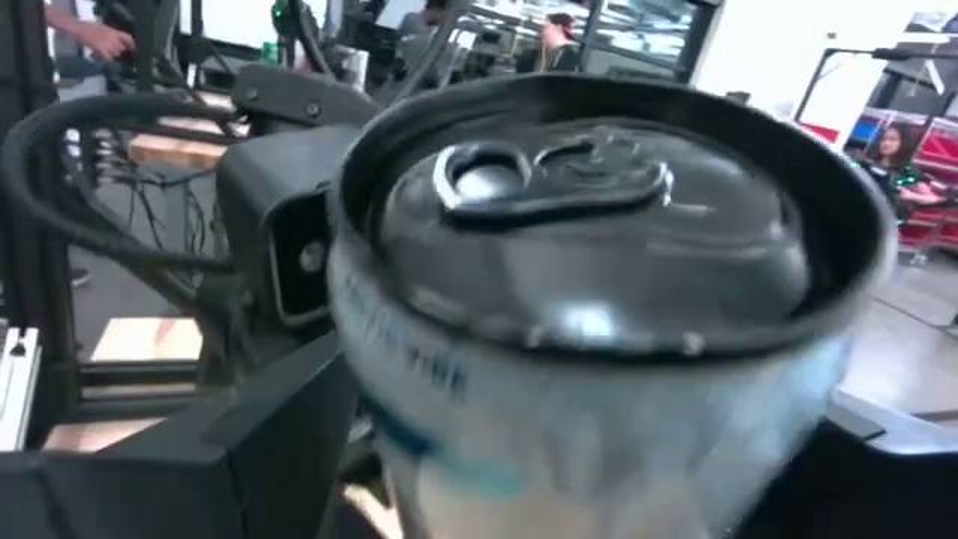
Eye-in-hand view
> Q: in the gripper frame, how should the end effector translate to align with the silver can near (600, 285) in centimetres?
Jog 0.5 cm right and 3.2 cm up.
